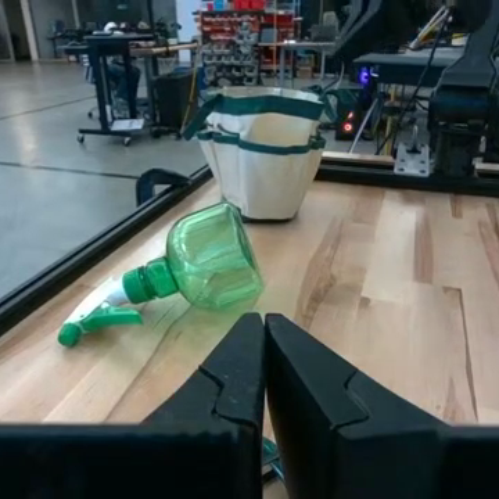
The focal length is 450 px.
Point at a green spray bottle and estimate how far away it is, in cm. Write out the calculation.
Position in the image: (205, 269)
Endpoints: (81, 302), (249, 246)
Size in the image = sqrt((249 - 81)^2 + (302 - 246)^2) = 177 px
Physical size: about 15.4 cm
Distance = focal length * physical size / size in the image = 450 * 15.4 / 177 = 39.2 cm
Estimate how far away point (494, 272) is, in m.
0.447
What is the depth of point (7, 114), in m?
5.509
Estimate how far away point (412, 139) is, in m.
0.722
